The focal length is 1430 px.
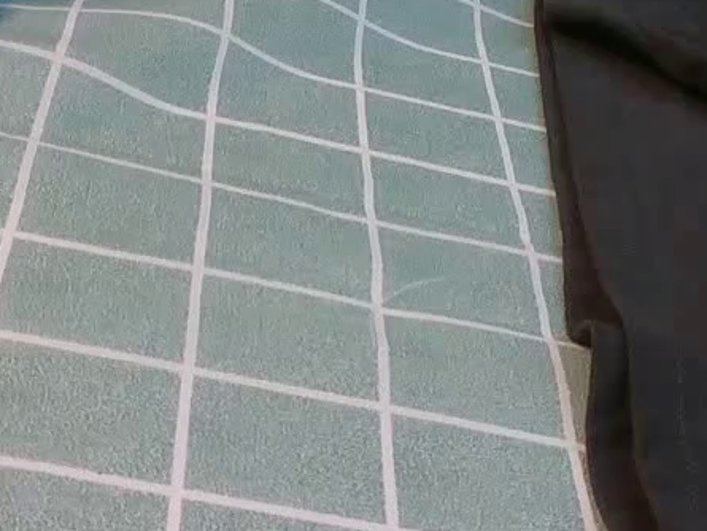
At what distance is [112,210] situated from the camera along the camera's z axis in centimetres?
38.3

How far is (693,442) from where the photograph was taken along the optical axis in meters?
0.367

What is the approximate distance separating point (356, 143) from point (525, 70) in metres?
0.100

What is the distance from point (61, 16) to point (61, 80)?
39 mm

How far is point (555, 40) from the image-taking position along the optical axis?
1.767 ft

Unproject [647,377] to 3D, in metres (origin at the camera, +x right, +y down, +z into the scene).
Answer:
(0.079, 0.030, 0.383)

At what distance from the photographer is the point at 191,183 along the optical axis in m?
0.404

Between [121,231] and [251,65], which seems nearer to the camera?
[121,231]

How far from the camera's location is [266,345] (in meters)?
0.354

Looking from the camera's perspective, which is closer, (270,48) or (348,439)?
(348,439)

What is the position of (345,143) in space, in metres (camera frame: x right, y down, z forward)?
(-0.002, -0.038, 0.444)

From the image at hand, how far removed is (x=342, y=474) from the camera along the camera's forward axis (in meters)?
0.325

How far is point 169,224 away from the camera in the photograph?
1.260 feet

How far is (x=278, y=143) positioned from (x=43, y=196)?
0.082 meters

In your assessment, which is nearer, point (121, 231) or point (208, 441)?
point (208, 441)

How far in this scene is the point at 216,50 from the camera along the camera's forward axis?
469 mm

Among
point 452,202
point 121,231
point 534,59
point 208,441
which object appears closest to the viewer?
point 208,441

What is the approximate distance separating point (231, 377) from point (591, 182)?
0.552ft

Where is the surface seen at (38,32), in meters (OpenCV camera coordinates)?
(-0.097, -0.072, 0.446)

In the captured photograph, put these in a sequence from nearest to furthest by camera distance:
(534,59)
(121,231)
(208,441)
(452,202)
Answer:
(208,441)
(121,231)
(452,202)
(534,59)

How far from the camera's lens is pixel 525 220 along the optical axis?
1.433 feet

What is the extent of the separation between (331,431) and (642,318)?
0.115 metres

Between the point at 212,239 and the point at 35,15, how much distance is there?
0.385ft
